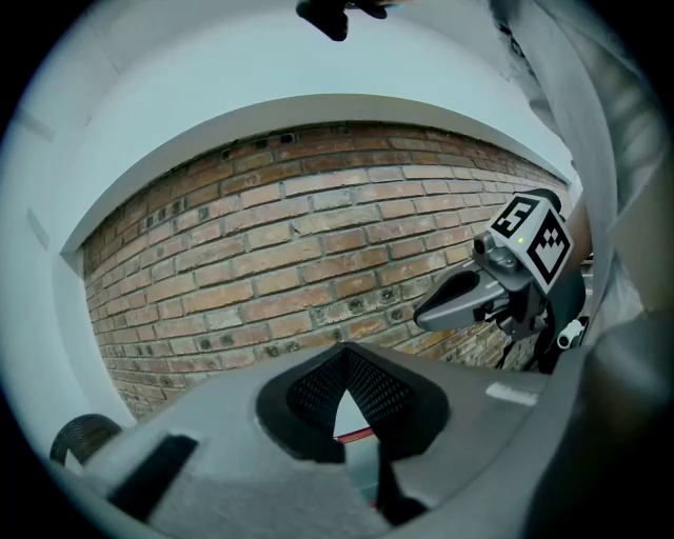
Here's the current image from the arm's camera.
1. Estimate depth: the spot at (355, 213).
0.409 meters.
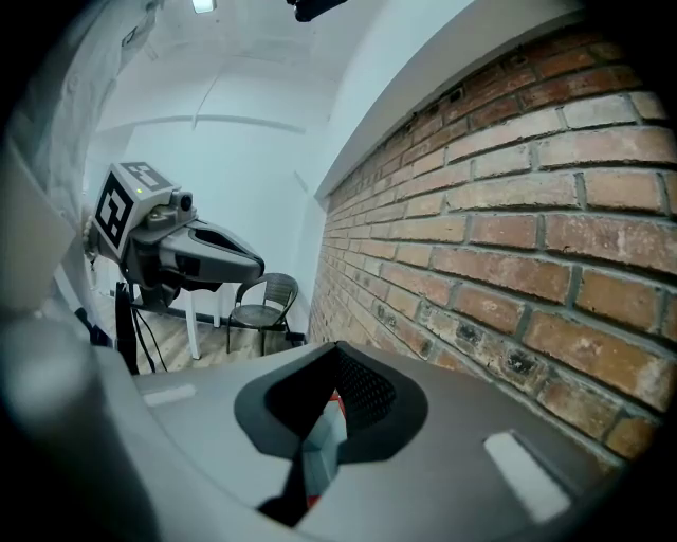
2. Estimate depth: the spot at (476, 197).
0.213 meters.
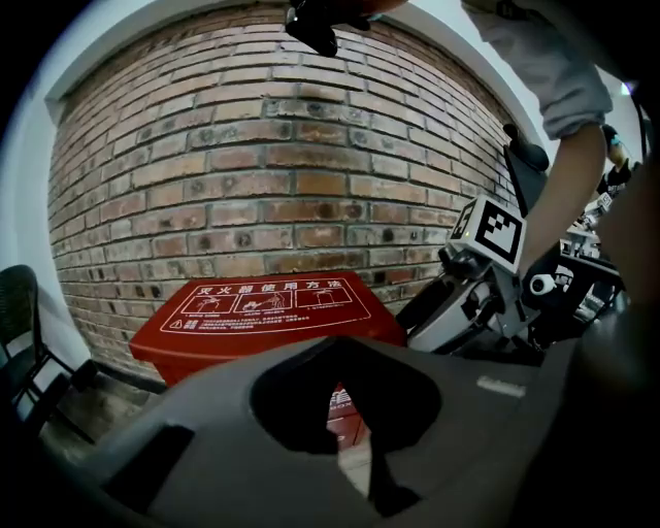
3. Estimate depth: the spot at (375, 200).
0.362 meters.
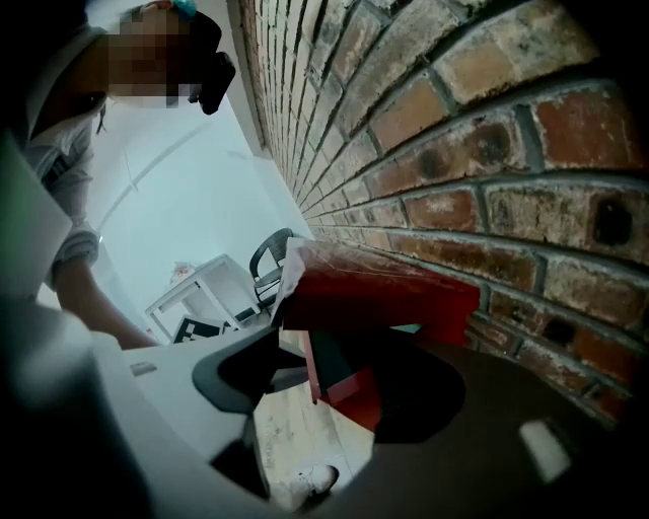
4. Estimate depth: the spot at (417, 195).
0.188 meters.
